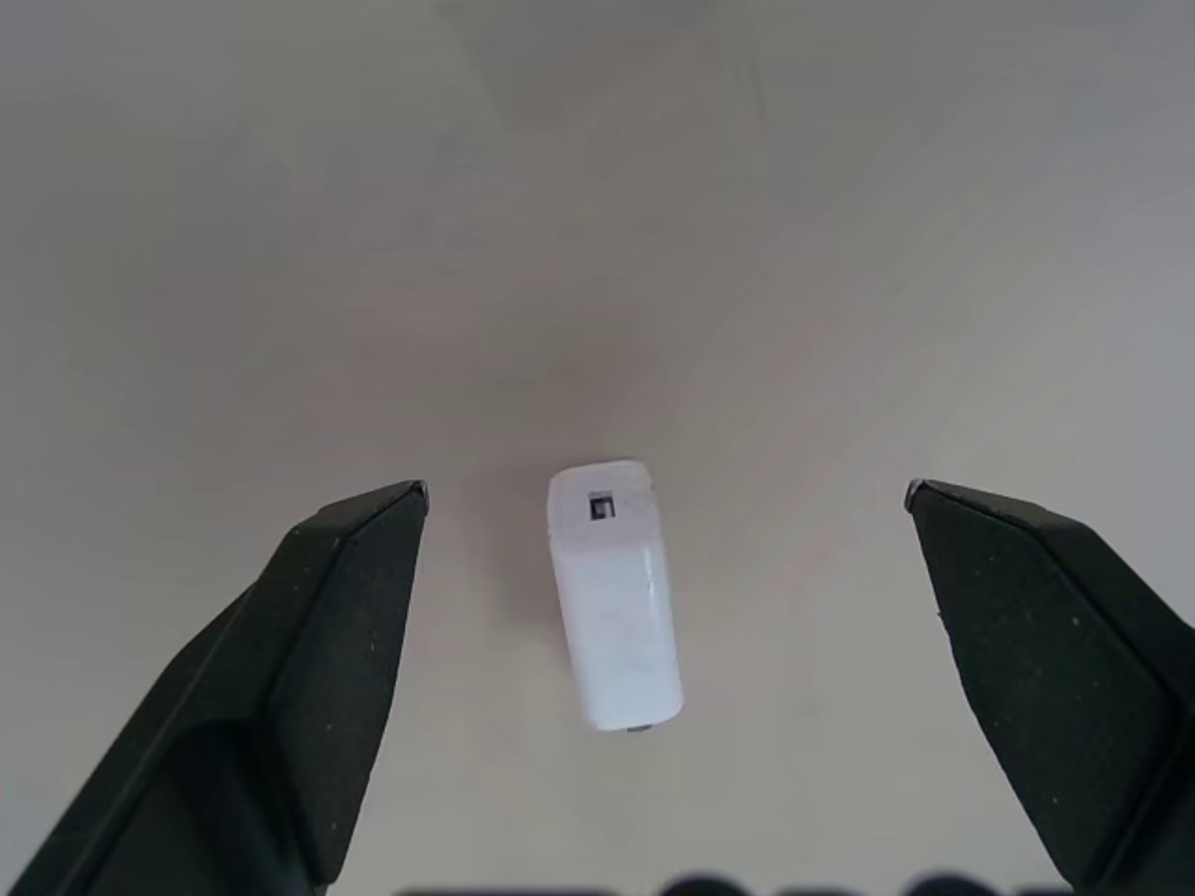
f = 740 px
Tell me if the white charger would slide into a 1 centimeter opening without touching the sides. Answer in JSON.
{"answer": false}
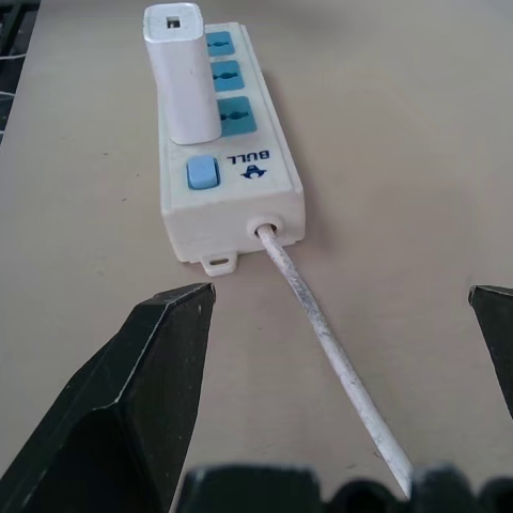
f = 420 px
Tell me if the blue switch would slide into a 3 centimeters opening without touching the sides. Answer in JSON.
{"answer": true}
